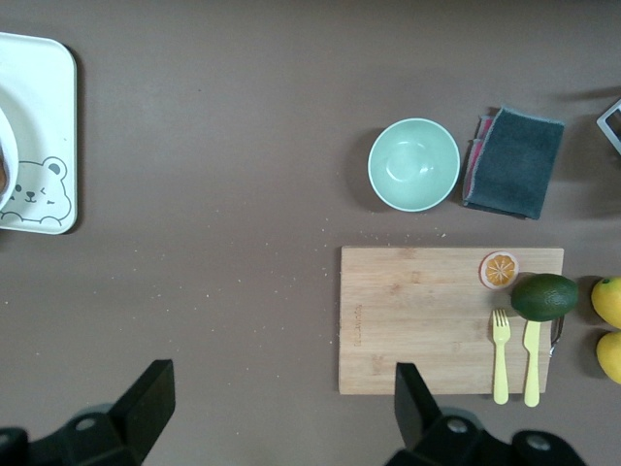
Seen from the wrist camera, the green bowl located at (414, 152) sits off the gripper axis vertically, at 13 centimetres up.
Compared with the jaws, the wooden cutting board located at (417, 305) is off to the right.
The approach-axis offset between the TCP and the wooden cutting board is 39 centimetres.
To be level with the green bowl, the gripper must still advance 37 centimetres.
In the left-right direction, the green bowl is displaced from the claw by 15 centimetres to the right.
